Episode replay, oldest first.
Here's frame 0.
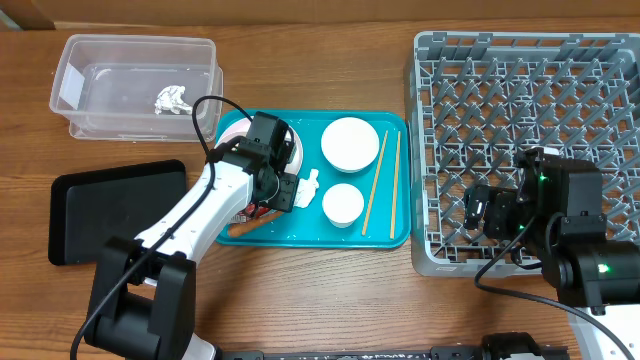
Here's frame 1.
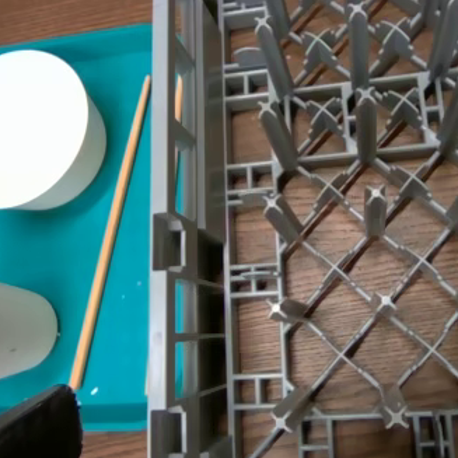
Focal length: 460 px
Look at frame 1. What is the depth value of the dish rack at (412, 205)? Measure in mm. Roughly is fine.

308

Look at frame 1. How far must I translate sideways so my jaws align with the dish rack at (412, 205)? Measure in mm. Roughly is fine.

right 79

